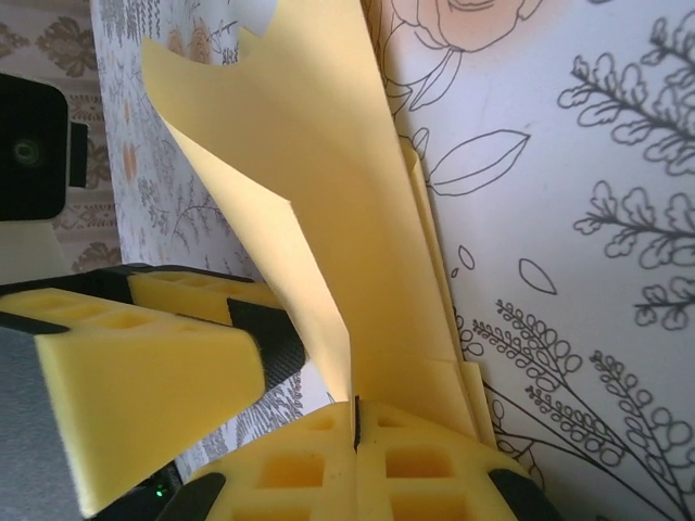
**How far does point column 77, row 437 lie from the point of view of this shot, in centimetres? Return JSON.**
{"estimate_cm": 8}

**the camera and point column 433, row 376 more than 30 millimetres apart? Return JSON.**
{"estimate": true}

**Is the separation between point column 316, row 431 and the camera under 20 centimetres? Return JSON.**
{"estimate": true}

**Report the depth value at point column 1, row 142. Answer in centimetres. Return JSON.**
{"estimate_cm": 12}

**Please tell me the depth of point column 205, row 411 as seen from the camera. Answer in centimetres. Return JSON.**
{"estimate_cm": 9}

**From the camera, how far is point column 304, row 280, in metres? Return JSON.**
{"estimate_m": 0.10}

